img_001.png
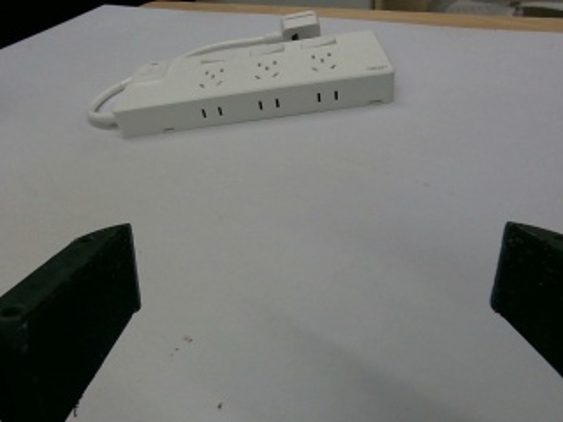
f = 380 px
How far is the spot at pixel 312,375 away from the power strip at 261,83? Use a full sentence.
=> The distance separating the spot at pixel 312,375 and the power strip at 261,83 is roughly 212 millimeters.
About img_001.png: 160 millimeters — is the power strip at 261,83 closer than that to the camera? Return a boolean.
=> False
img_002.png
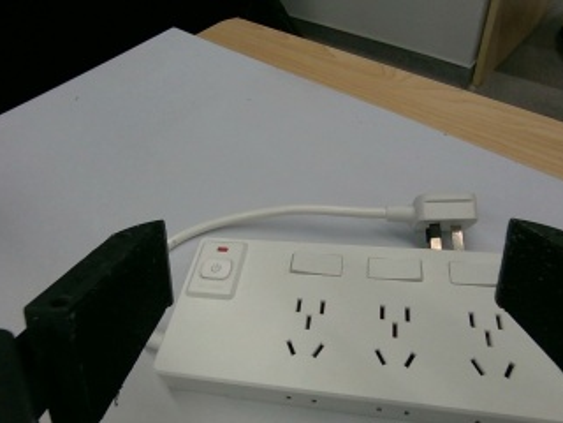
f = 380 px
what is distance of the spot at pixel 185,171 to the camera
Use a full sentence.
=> The distance between the lens and the spot at pixel 185,171 is 331 millimeters.
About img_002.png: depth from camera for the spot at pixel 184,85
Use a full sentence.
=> The estimated depth of the spot at pixel 184,85 from the camera is 426 millimeters.
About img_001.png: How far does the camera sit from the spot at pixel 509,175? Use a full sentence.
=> The spot at pixel 509,175 lies at roughly 212 millimeters from the camera.
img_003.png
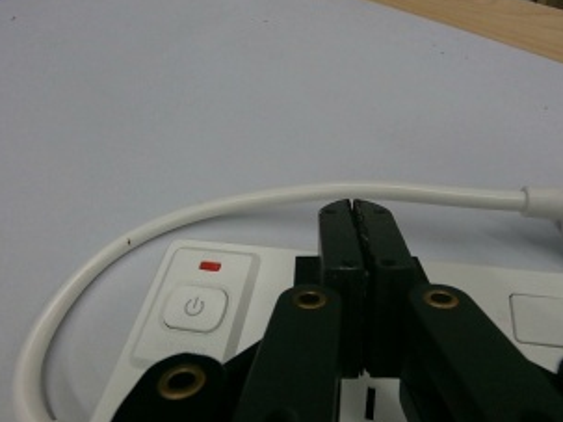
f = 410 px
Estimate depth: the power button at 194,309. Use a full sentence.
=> From the viewpoint of this photo, the power button at 194,309 is 119 millimeters away.
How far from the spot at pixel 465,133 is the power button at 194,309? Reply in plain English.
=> Straight-line distance, the power button at 194,309 to the spot at pixel 465,133: 142 millimeters.
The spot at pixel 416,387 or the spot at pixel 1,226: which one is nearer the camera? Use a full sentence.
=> Weighing the spot at pixel 416,387 against the spot at pixel 1,226 for camera distance, the nearer is the spot at pixel 416,387.
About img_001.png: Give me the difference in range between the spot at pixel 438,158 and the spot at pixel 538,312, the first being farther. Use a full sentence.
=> Subtracting the depth of the spot at pixel 538,312 from that of the spot at pixel 438,158 gives 148 millimeters.
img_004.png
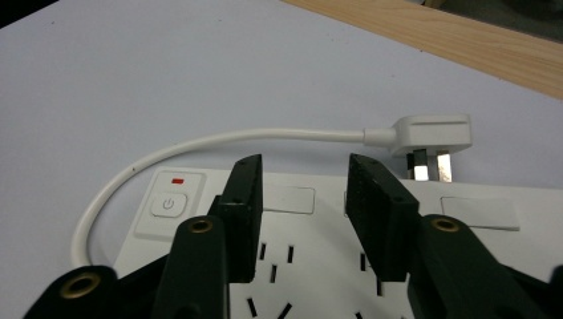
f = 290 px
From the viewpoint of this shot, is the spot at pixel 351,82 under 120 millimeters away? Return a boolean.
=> False
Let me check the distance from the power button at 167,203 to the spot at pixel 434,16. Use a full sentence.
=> Measured point to point, the power button at 167,203 and the spot at pixel 434,16 are 306 millimeters apart.
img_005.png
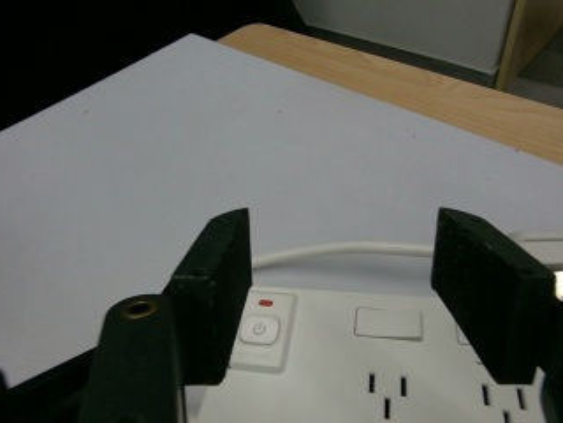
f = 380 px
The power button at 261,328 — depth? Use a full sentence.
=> The distance from the camera to the power button at 261,328 is 178 millimeters.
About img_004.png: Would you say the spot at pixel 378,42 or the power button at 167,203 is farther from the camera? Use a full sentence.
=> When the spot at pixel 378,42 and the power button at 167,203 are compared by camera distance, the farther is the spot at pixel 378,42.
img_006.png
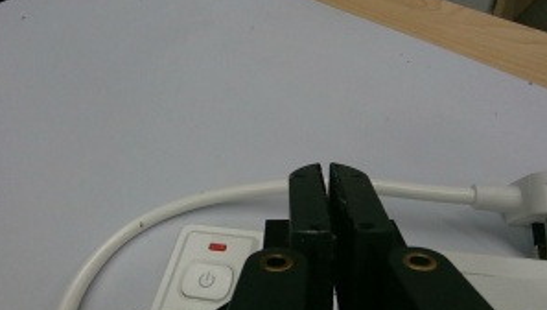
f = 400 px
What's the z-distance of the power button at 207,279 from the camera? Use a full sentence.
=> From where the picture was taken, the power button at 207,279 is about 142 millimeters away.
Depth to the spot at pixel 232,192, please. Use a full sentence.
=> From the lens, the spot at pixel 232,192 is about 187 millimeters away.
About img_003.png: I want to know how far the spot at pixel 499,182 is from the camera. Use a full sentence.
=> The camera is separated from the spot at pixel 499,182 by 160 millimeters.
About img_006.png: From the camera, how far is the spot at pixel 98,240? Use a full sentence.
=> The camera's distance to the spot at pixel 98,240 comes out to 191 millimeters.
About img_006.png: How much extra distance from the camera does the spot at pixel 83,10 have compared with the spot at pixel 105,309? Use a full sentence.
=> The distance from the camera to the spot at pixel 83,10 minus the distance to the spot at pixel 105,309 comes out to 191 millimeters.
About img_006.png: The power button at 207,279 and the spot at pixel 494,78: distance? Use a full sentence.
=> As the crow flies, the power button at 207,279 to the spot at pixel 494,78 is 208 millimeters.
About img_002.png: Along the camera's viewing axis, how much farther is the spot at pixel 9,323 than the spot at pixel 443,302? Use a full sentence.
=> Behind the spot at pixel 443,302, at a greater camera distance, sits the spot at pixel 9,323, by 64 millimeters.
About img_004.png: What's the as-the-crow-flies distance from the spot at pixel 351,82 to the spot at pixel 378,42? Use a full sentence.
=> The direct distance between the spot at pixel 351,82 and the spot at pixel 378,42 works out to 56 millimeters.
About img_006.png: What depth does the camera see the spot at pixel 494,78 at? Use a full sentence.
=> The spot at pixel 494,78 lies at roughly 241 millimeters from the camera.
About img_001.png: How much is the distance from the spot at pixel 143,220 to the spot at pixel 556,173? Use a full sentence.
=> The straight-line distance between the spot at pixel 143,220 and the spot at pixel 556,173 is 235 millimeters.
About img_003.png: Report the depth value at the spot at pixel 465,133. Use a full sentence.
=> The distance between the lens and the spot at pixel 465,133 is 181 millimeters.
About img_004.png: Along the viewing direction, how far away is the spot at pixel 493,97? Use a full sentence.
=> Seen from the camera, the spot at pixel 493,97 lies at a depth of 196 millimeters.
